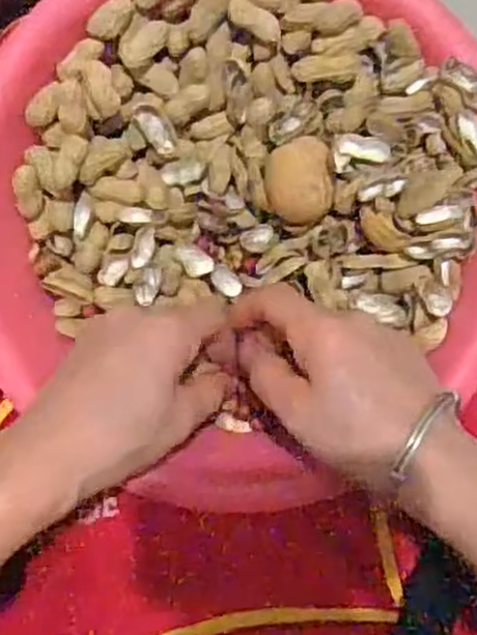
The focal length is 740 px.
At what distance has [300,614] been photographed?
1.052ft

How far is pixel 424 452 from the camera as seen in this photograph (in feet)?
1.005

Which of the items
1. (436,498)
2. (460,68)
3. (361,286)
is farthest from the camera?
(361,286)

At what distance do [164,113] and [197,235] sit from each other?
0.212ft

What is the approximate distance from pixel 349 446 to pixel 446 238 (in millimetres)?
115

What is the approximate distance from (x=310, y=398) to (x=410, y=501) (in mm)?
58

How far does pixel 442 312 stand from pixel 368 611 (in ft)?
0.478

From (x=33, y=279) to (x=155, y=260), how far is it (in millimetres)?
63

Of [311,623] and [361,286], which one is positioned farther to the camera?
[361,286]

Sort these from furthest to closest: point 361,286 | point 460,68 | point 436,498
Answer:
point 361,286, point 460,68, point 436,498

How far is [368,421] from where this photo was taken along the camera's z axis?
308 mm

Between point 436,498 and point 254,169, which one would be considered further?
point 254,169

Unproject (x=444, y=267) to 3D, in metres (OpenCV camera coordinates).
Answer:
(0.100, -0.024, 0.360)

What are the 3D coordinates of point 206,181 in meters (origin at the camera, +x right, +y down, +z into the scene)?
(-0.016, -0.068, 0.367)

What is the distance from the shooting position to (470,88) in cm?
34.1

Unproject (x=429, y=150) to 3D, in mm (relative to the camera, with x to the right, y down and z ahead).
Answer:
(91, -80, 351)

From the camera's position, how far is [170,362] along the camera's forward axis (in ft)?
1.056

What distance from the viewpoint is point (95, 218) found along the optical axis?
37.5 centimetres

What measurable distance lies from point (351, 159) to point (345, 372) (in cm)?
11.2

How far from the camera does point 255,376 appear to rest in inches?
13.65

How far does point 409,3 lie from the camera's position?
349 millimetres

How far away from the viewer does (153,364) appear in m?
0.321

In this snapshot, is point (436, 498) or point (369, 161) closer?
point (436, 498)
